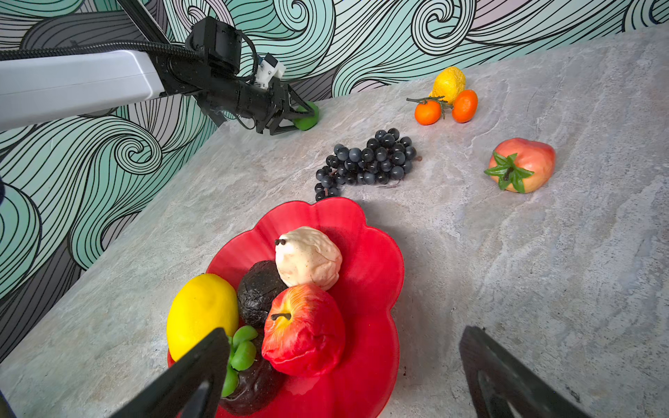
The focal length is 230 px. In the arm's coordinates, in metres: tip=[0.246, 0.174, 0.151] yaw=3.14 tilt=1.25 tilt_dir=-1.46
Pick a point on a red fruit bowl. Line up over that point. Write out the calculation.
Red fruit bowl: pixel (381, 261)
Spot straight below the gripper: (388, 385)
Offset right in the image ≈ 0.003 m
Offset up in the image ≈ 0.098 m
Image right, in the arm's axes = (cos(yaw), sin(yaw)) = (cos(3.14), sin(3.14)) = (-1.000, 0.002)
Image up, in the arm's axes = (-sin(yaw), cos(yaw)) = (-0.002, -1.000)
Move = offset right · image right + offset up · image up = 0.003 · (-1.000, 0.002) + 0.098 · (-0.002, -1.000) = (-0.003, -0.098) m
Target = tip + move = (0.246, 0.174) + (-0.003, -0.098) = (0.243, 0.076) m
Length of the move = √((-0.003)² + (-0.098)²) = 0.098 m
Lined up already (within 0.02 m)? 0.098 ≥ 0.02, so no
